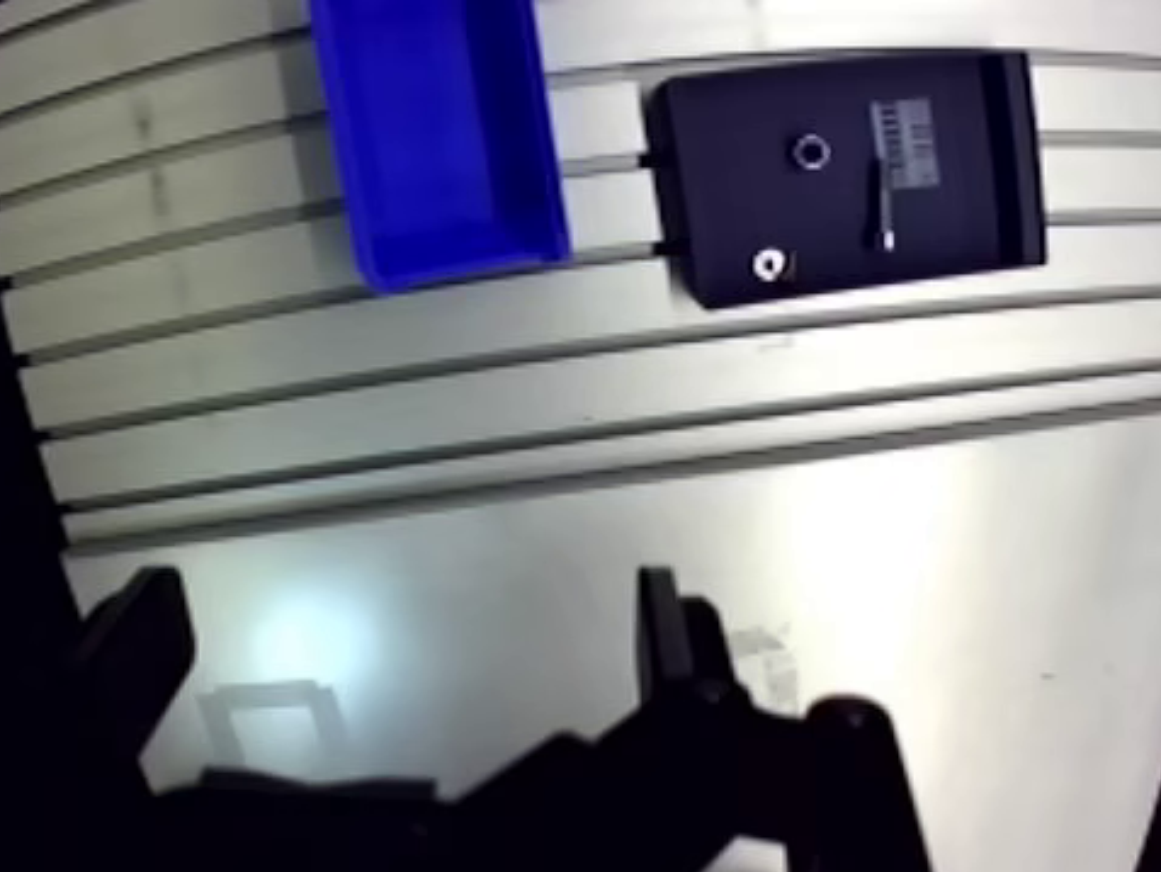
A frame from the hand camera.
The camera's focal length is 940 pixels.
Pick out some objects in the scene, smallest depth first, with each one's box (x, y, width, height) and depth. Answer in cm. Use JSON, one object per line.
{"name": "blue plastic bin", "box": [311, 0, 260, 291], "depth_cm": 47.4}
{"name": "metal ring", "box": [792, 134, 41, 38], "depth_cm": 47.4}
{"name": "black plastic tray", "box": [651, 53, 393, 255], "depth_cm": 47.9}

